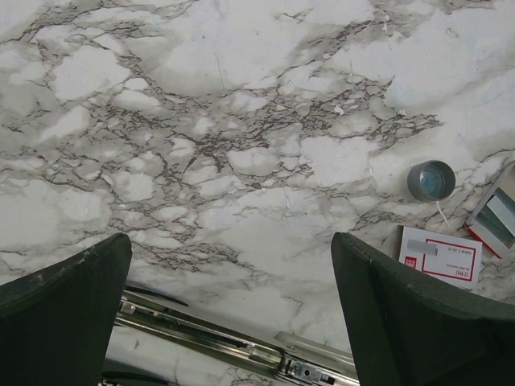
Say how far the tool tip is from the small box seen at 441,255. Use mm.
204

